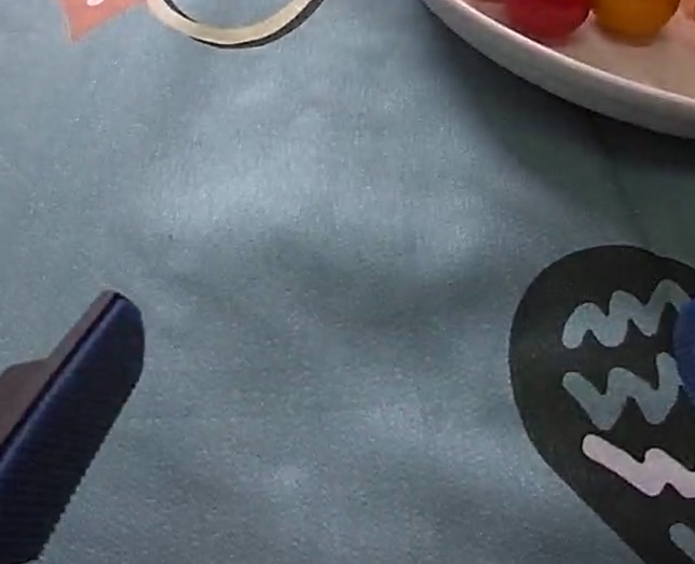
depth at the point at 280,397: 16.3 cm
farther object (the point at 281,90 | the point at 37,339): the point at 281,90
the point at 489,119 z-depth: 20.7 cm
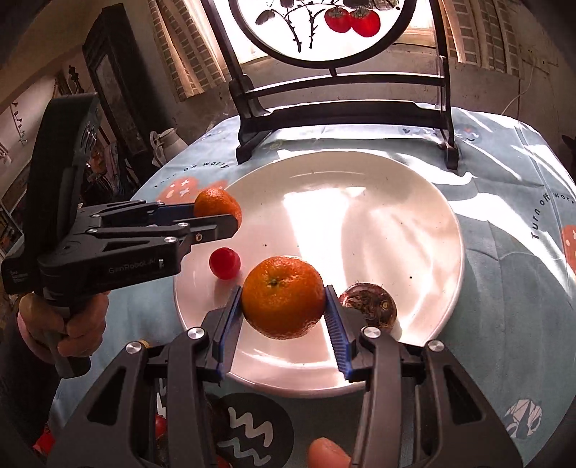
depth at the point at 114,230: 10.1 cm
the point at 319,165 z-depth: 26.3 cm
